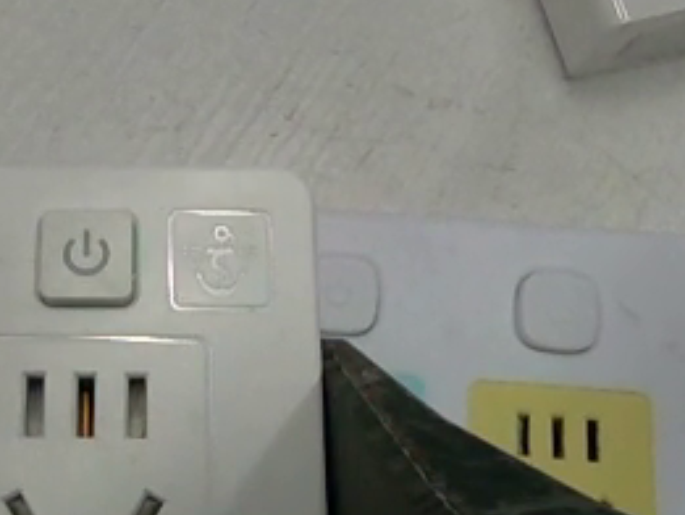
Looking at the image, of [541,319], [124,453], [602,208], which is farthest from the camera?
[602,208]

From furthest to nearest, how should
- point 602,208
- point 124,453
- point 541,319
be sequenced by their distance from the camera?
1. point 602,208
2. point 541,319
3. point 124,453

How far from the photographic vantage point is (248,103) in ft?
0.804

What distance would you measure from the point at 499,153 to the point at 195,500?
149 millimetres

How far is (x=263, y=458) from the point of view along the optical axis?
125 mm

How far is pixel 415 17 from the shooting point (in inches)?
10.12

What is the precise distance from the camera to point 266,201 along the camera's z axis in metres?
0.134

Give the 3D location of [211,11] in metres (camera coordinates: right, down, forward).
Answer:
(-0.032, -0.060, 0.249)

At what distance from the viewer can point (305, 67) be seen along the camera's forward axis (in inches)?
9.83

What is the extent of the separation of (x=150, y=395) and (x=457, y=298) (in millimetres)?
111

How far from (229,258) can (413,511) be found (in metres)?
0.047

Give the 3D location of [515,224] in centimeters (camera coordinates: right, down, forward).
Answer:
(3.6, -0.7, 23.3)

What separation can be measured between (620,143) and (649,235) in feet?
0.099

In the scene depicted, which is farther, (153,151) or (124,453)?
(153,151)

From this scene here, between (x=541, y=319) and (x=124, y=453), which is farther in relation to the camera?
(x=541, y=319)

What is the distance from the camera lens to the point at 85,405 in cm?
12.4

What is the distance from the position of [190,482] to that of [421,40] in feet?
0.520

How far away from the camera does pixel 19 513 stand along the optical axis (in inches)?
4.67

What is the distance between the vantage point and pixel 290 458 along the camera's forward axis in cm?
12.6

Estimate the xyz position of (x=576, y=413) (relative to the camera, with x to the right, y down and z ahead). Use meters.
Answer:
(0.045, 0.031, 0.218)

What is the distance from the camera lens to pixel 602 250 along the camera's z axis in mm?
233

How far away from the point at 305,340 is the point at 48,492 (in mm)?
37
